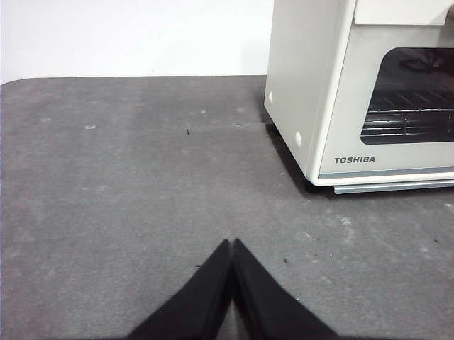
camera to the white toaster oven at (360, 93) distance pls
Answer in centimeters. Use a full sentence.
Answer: In this image, the depth of the white toaster oven at (360, 93) is roughly 27.2 centimetres.
